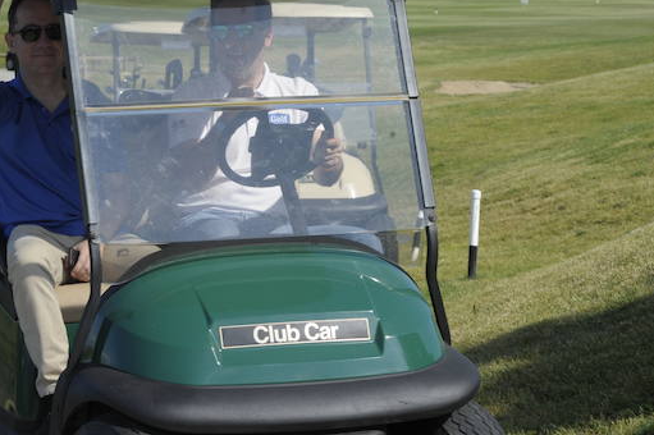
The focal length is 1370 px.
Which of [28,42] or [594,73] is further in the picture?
[594,73]

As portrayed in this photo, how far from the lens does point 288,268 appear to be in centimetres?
411

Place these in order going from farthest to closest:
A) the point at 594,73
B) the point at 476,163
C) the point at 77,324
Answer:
the point at 594,73 > the point at 476,163 > the point at 77,324

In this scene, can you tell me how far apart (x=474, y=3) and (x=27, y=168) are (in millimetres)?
59586

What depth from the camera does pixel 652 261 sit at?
8.42 metres

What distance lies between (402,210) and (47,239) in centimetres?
124

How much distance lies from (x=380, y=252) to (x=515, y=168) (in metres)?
13.8

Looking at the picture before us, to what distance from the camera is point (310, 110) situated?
14.7ft

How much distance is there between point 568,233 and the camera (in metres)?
13.1

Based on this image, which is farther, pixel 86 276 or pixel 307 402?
pixel 86 276

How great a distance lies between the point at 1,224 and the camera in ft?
16.1

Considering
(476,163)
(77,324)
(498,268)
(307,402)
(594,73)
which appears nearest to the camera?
(307,402)

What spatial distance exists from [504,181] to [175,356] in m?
13.6

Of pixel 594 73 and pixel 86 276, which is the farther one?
pixel 594 73

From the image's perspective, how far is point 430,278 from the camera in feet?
14.4

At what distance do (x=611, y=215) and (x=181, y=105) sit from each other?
9.40 meters

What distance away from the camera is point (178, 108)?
4.35 m

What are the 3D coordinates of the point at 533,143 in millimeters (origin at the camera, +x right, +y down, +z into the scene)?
(3008, -1080, 20267)

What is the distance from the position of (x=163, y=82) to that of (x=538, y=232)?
9522 mm

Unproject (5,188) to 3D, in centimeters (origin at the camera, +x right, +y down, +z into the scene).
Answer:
(-116, -10, 488)

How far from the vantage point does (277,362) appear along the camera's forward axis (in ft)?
12.6

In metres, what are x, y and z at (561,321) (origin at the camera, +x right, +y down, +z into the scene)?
(1.29, 0.57, 7.69)

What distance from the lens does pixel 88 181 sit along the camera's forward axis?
4174 mm
